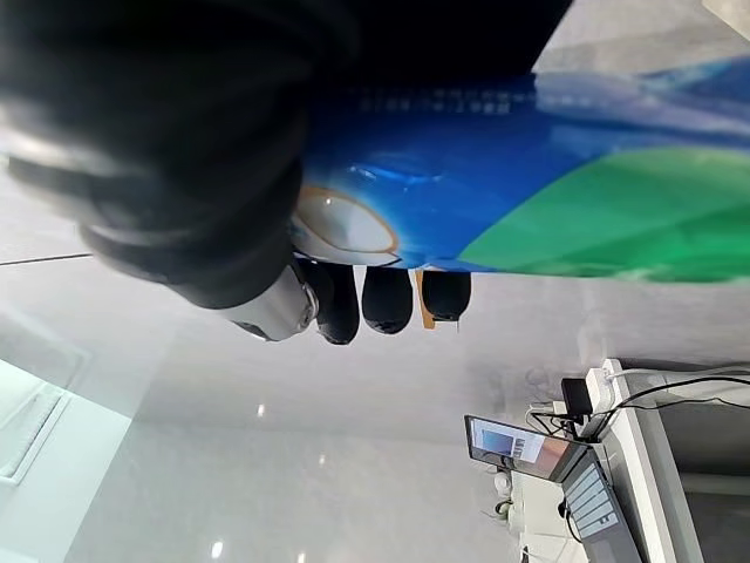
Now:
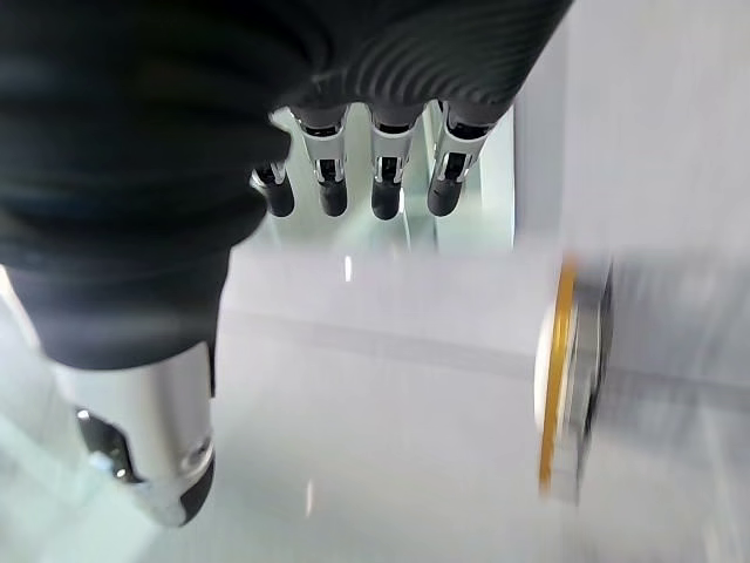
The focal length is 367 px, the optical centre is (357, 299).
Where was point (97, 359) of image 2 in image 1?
on the gripper
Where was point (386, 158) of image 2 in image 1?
moved
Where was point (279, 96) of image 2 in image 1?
on the gripper
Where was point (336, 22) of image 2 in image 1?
on the gripper
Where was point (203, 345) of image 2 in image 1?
on the gripper
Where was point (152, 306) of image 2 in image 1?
on the gripper
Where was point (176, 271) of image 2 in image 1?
on the gripper
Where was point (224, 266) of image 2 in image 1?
on the gripper
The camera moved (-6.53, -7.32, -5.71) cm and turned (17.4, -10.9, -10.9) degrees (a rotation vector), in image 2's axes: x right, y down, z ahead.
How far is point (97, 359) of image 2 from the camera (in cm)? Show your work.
Match in image 1: it moves with the camera, so can't triangulate
Depth by eye ≈ 6.5 cm
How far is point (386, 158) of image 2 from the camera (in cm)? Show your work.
Match in image 1: it moved, so can't triangulate
Depth by eye ≈ 16.1 cm
